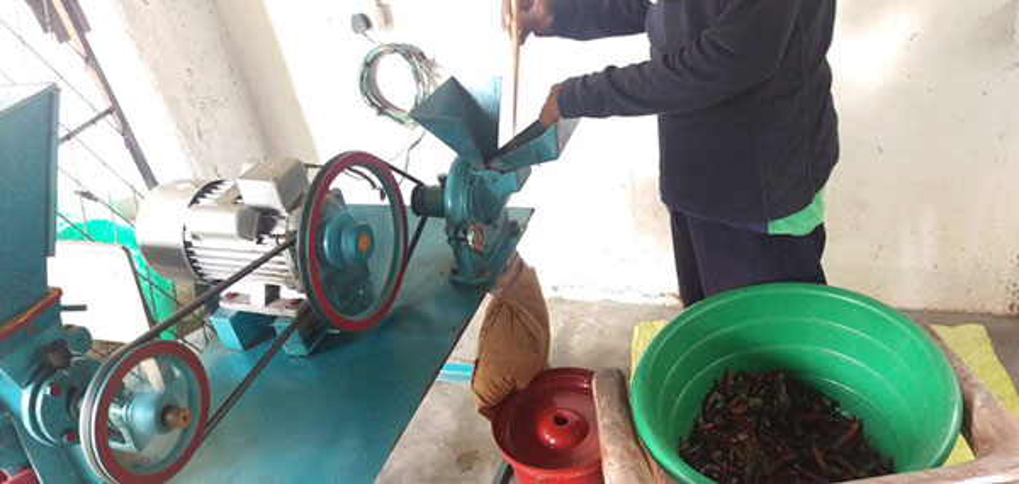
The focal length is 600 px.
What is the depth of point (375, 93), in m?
2.13
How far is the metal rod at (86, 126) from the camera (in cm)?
200.1
